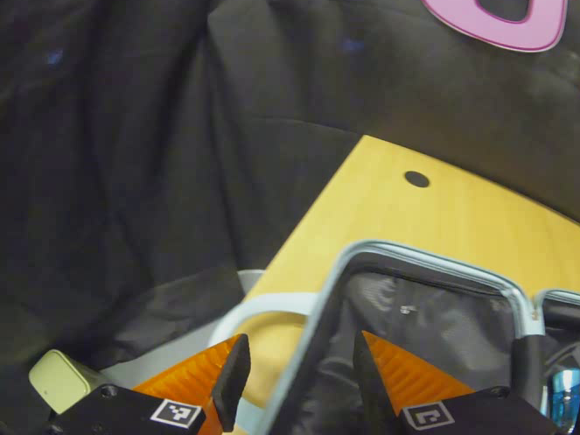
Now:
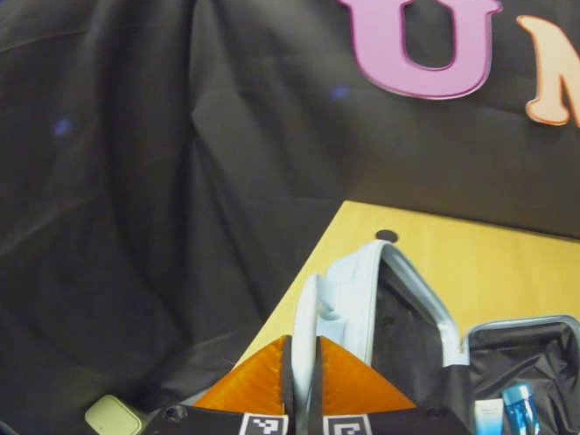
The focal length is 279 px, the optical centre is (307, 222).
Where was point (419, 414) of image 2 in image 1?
on the gripper
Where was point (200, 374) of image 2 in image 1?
[161, 324]
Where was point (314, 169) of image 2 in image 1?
[338, 92]
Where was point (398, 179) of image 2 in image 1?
[435, 120]
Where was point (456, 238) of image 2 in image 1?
[483, 202]
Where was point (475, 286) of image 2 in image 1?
[506, 256]
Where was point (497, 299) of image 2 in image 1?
[528, 276]
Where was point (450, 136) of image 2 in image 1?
[503, 85]
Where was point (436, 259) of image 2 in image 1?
[465, 218]
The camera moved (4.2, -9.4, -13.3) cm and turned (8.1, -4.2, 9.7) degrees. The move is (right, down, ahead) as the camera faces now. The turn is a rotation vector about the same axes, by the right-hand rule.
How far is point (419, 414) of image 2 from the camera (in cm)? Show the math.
Same point in image 1: it moves with the camera, so can't triangulate
Estimated depth ≈ 6.1 cm
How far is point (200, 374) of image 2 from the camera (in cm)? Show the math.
Same point in image 1: (161, 324)
Lens distortion: too large to triangulate
Estimated depth ≈ 81.0 cm
